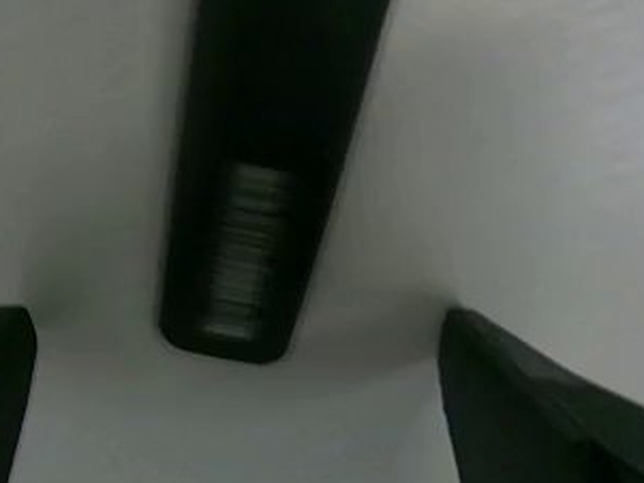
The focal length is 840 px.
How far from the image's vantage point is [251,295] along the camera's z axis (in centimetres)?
13.7

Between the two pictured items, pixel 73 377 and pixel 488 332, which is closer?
pixel 488 332

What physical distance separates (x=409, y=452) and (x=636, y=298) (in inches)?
2.06

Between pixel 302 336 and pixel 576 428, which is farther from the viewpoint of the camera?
pixel 302 336

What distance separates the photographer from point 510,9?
0.127 metres

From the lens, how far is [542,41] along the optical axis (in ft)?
0.424

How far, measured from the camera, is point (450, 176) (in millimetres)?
140

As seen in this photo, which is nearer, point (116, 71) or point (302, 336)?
point (116, 71)

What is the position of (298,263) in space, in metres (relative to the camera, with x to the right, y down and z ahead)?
(-0.004, 0.004, 0.136)

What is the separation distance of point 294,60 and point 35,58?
4.4cm

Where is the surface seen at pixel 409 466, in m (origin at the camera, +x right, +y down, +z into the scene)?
(0.017, 0.045, 0.169)

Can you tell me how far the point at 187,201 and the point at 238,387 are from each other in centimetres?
4.6

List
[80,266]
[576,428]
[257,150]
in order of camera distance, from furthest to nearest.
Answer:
[80,266]
[257,150]
[576,428]

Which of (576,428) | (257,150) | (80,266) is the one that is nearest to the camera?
(576,428)

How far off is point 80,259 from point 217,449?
0.161ft

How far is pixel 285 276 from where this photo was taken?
136 millimetres

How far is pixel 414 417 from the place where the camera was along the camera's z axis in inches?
6.44

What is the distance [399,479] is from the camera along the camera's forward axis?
0.171 metres

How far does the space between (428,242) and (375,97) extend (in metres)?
0.028

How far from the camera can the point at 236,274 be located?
13.4 centimetres

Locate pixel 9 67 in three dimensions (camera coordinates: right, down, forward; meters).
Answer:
(-0.050, -0.028, 0.130)

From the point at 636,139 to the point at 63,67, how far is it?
92 millimetres

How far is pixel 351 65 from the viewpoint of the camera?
119 millimetres
